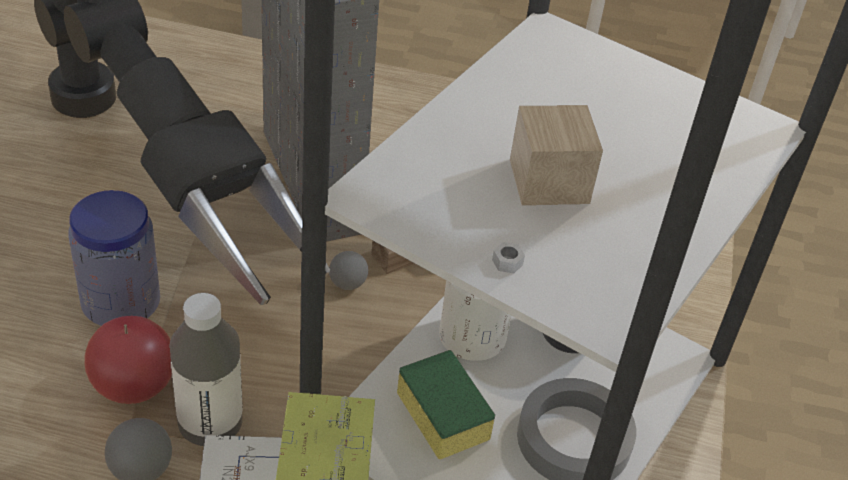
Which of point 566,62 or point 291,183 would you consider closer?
point 566,62

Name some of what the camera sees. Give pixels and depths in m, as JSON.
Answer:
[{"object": "sponge", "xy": [445, 404], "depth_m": 1.068}, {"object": "block", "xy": [555, 154], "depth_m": 0.853}]

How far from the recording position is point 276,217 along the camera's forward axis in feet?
3.686

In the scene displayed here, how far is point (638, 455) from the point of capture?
3.582 ft

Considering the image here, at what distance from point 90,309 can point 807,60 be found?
6.873 ft

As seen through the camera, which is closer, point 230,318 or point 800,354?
point 230,318

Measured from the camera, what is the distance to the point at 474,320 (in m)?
1.108

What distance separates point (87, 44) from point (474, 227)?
0.480 meters

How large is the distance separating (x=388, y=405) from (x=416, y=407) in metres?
0.038

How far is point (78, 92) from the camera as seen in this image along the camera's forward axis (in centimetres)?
135.5

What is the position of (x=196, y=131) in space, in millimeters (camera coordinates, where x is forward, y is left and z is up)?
(1096, 209, 100)

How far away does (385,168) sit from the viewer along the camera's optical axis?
90.2 centimetres

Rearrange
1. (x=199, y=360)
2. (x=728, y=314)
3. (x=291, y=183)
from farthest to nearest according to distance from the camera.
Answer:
(x=291, y=183)
(x=728, y=314)
(x=199, y=360)

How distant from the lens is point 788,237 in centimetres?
234.1

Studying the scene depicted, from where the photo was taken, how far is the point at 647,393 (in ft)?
3.756

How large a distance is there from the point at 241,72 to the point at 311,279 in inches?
24.11

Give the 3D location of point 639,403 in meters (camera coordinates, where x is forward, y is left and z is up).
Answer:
(1.135, -0.205, -0.155)

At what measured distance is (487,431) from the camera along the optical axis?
1.075 metres
